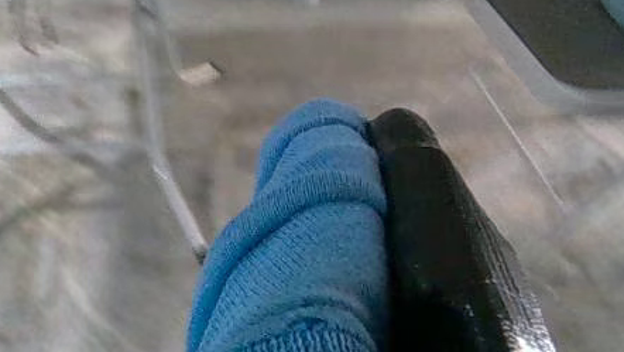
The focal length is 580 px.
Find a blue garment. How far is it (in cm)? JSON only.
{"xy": [307, 238], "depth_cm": 6.7}
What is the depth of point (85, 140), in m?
1.258
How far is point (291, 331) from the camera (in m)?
0.065
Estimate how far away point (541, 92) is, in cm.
81.7
